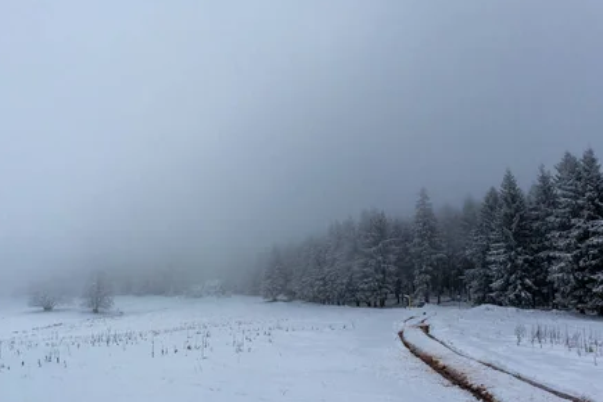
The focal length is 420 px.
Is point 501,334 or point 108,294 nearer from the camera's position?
point 501,334

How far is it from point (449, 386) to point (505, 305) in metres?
38.9

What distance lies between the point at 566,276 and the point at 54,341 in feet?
135

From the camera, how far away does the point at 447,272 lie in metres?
72.8

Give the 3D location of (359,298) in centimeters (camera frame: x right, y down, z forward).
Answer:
(909, 1557, 6594)

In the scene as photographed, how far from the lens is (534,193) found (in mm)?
55171

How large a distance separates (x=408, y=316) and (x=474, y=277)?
19699mm

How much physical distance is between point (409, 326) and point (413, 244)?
3583 cm

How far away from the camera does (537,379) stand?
1200 centimetres

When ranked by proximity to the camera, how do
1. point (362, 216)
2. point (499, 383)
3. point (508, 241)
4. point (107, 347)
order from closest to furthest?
point (499, 383) → point (107, 347) → point (508, 241) → point (362, 216)

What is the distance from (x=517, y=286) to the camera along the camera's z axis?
46256mm

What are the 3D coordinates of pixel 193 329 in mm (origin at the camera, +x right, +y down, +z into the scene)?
(-8523, 10116, 31676)

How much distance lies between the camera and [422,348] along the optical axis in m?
19.1

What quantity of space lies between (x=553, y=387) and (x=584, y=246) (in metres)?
31.3

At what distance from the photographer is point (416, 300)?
66.4m

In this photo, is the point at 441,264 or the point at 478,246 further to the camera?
the point at 441,264

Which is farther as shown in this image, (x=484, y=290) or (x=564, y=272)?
(x=484, y=290)

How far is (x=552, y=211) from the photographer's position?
147 ft

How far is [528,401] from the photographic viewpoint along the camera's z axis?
1002cm

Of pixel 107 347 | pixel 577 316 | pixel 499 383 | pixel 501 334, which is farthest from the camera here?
pixel 577 316

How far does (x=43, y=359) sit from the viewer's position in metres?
15.2

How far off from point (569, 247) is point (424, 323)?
17449 millimetres

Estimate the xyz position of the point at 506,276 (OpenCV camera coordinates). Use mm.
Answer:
(22382, 8426, 47173)
